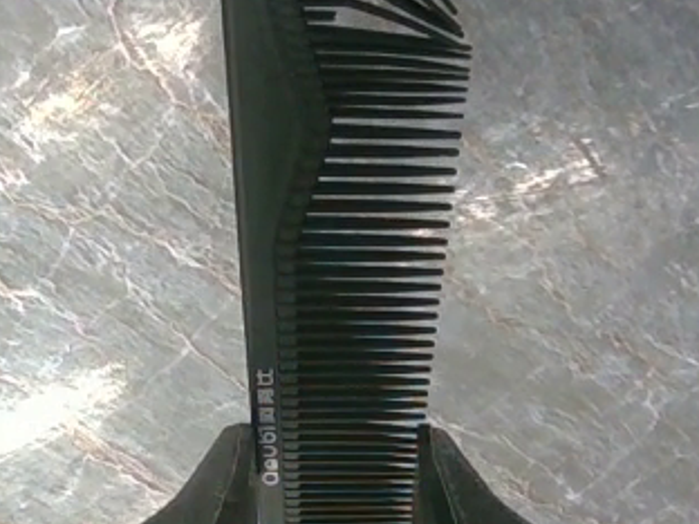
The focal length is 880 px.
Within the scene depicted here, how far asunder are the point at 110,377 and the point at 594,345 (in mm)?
106

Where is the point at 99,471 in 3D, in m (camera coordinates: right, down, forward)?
(-0.061, 0.051, 0.211)

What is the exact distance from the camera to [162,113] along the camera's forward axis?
0.505ft

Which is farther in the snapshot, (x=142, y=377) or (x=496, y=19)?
(x=142, y=377)

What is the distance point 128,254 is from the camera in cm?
17.2

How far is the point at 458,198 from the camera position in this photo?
0.166 metres

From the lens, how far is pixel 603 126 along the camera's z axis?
0.517ft

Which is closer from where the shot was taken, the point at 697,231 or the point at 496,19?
the point at 496,19

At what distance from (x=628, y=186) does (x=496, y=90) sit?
0.110ft

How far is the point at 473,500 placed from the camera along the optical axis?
10.6 centimetres

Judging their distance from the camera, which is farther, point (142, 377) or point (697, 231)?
point (142, 377)

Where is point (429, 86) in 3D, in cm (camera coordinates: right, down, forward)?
(0.9, -2.0, 10.3)

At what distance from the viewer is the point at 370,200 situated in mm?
112

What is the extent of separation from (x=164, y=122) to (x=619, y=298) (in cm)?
9.8

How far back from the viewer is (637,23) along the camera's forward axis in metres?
0.146

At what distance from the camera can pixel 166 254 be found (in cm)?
17.2

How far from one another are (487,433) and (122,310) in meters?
0.089

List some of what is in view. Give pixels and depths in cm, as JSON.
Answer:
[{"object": "black comb", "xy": [334, 231], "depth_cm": 11.4}]
